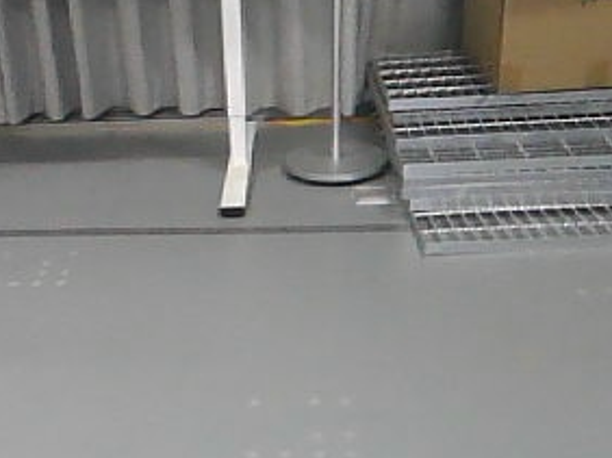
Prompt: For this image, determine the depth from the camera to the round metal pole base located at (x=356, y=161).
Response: 2783 millimeters

